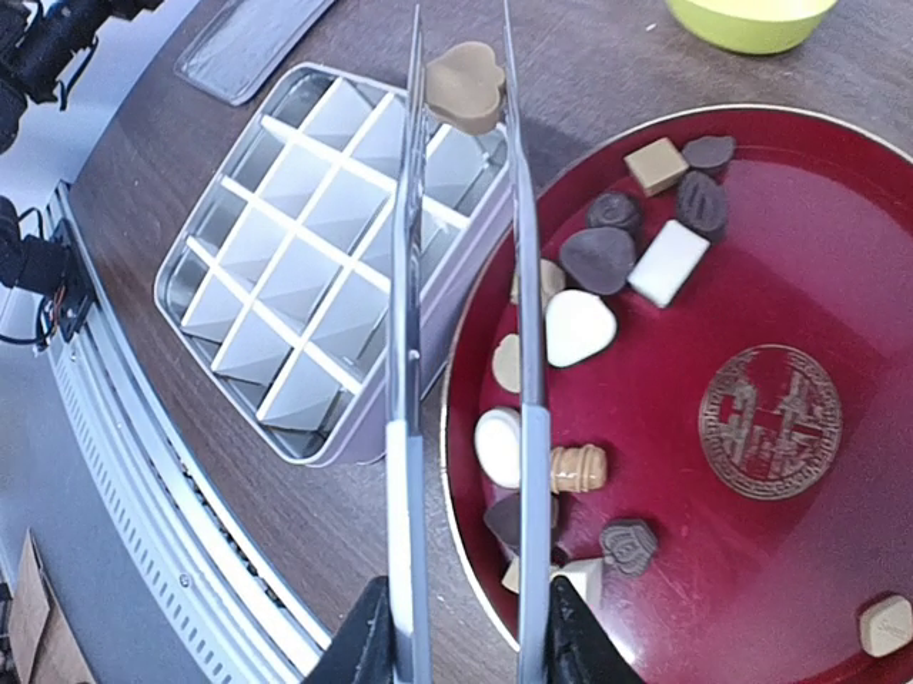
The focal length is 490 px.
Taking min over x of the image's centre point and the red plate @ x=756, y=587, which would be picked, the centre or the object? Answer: The centre
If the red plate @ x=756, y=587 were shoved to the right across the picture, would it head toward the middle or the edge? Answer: The edge
